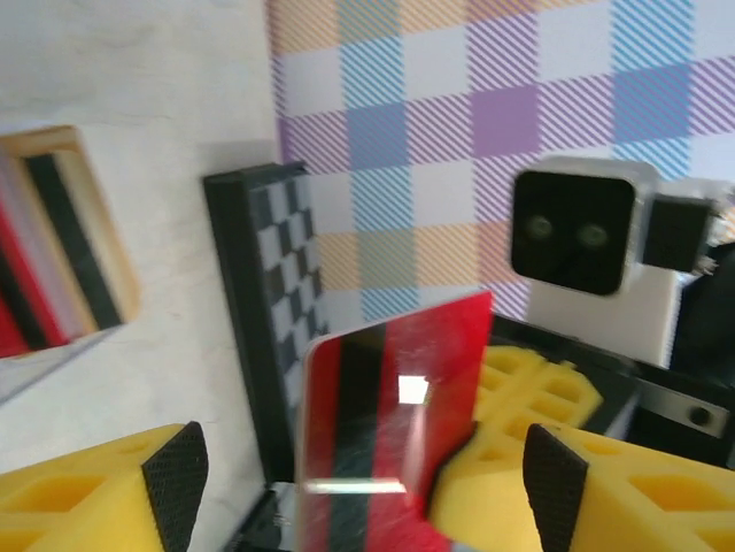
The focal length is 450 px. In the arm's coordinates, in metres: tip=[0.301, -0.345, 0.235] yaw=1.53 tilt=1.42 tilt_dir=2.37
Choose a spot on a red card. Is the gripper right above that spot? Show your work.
Red card: pixel (391, 426)
Where the gripper would land: (364, 448)
Offset right in the picture ~ 0.000 m
Offset up in the picture ~ 0.004 m
Picture right, in the arm's axes = (cos(yaw), sin(yaw)) = (cos(1.53), sin(1.53)) = (0.041, 0.999)
Picture up, in the arm's axes = (-sin(yaw), cos(yaw)) = (-0.999, 0.041)
Move = offset right * picture right + offset up * picture up = 0.000 * (0.041, 0.999) + 0.004 * (-0.999, 0.041) = (-0.004, 0.000) m
Target = tip + move = (0.301, -0.345) + (-0.004, 0.000) = (0.297, -0.345) m
Length of the move = sqrt((-0.004)**2 + 0.000**2) = 0.004 m
Lined up (within 0.02 m)? 0.004 < 0.02, so yes
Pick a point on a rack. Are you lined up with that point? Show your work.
Rack: pixel (106, 242)
Where the gripper would land: (364, 448)
Offset right in the picture ~ 0.062 m, after correcting for the viewing angle (in raw pixels, the point is left of the landing spot)
Offset up in the picture ~ 0.092 m
Picture right, in the arm's axes = (cos(yaw), sin(yaw)) = (cos(1.53), sin(1.53)) = (0.041, 0.999)
Picture up, in the arm's axes = (-sin(yaw), cos(yaw)) = (-0.999, 0.041)
Move = offset right * picture right + offset up * picture up = 0.062 * (0.041, 0.999) + 0.092 * (-0.999, 0.041) = (-0.089, 0.066) m
Target = tip + move = (0.301, -0.345) + (-0.089, 0.066) = (0.212, -0.279) m
Length of the move = sqrt((-0.089)**2 + 0.066**2) = 0.111 m
Lined up (within 0.02 m)? 0.111 >= 0.02, so no
